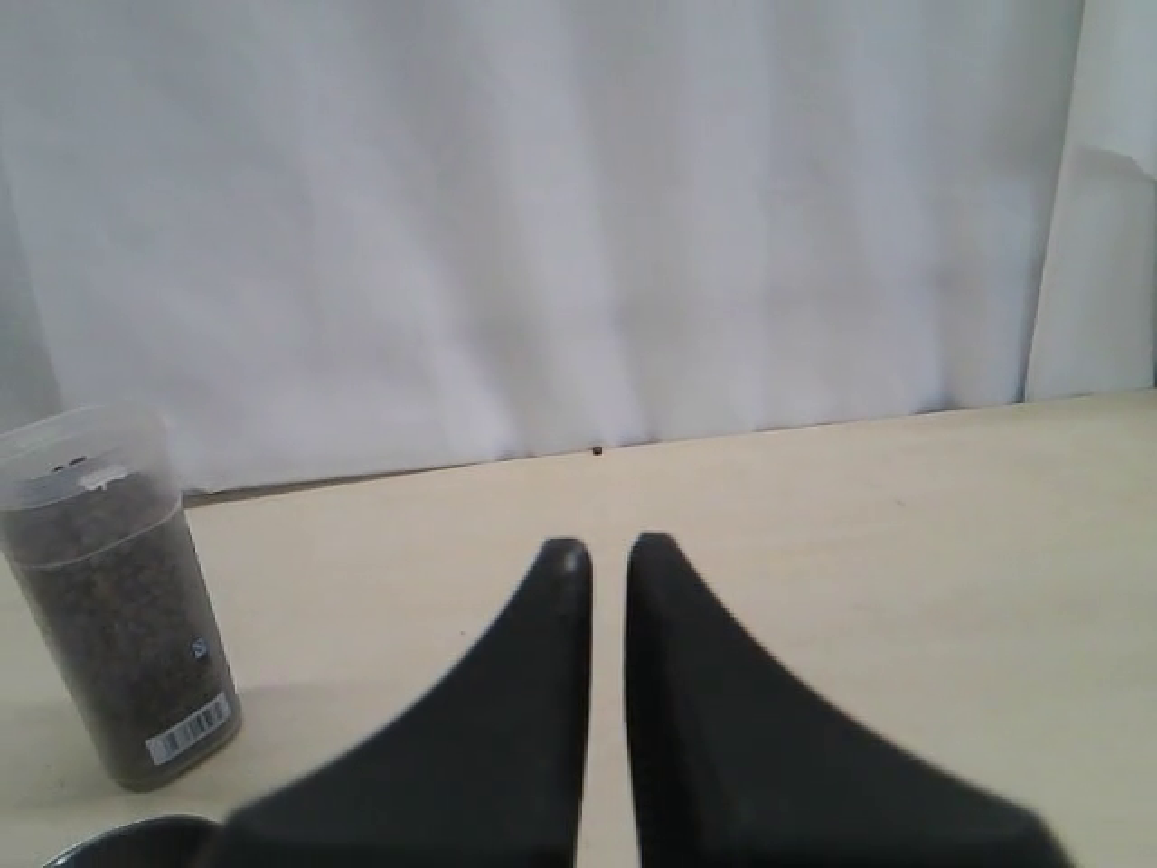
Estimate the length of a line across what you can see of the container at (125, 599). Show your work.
Real size ≈ 18.2 cm
Edges: (60, 414), (165, 783)
Size in pixels = √((165 - 60)² + (783 - 414)²) = 384 px
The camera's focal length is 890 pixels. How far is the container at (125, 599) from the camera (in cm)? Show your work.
Distance = focal length · real size / size in pixels = 890 · 18.2 / 384 = 42.2 cm
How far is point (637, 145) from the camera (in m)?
0.644
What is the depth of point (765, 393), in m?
0.728
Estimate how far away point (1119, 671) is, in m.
0.430
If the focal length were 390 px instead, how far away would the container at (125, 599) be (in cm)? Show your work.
Distance = focal length · real size / size in pixels = 390 · 18.2 / 384 = 18.5 cm
